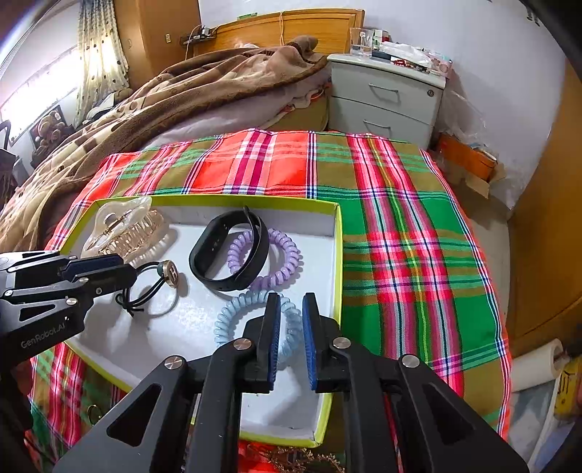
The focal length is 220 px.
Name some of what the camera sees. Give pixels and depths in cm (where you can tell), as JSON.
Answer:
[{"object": "light blue coil tie", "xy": [229, 315]}, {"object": "purple coil tie", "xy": [276, 262]}, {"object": "plaid cloth", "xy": [400, 237], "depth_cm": 17.4}, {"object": "black wristband", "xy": [229, 251], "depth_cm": 16.5}]

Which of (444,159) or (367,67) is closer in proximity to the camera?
(367,67)

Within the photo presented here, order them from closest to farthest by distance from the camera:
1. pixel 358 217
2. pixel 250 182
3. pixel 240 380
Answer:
pixel 240 380 → pixel 358 217 → pixel 250 182

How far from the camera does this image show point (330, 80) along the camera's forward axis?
0.65 metres

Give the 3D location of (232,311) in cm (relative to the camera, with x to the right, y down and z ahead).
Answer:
(-3.7, 4.4, 13.8)

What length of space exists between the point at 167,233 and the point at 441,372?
0.25 metres

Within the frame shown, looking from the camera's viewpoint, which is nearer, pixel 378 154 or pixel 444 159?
pixel 378 154

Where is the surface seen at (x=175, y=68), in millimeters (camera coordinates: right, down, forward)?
(-682, -1046, 894)

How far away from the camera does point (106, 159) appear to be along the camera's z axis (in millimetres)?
308

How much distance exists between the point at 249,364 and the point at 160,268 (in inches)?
4.60

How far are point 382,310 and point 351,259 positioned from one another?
0.05 m

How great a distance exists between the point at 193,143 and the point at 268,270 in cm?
25.6

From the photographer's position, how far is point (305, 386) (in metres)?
0.11

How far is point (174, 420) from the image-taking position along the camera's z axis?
1.67 inches

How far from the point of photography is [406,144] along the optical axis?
274 millimetres

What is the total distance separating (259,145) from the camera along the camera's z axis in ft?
0.85

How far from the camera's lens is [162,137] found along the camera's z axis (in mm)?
414

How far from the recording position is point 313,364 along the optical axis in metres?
0.07
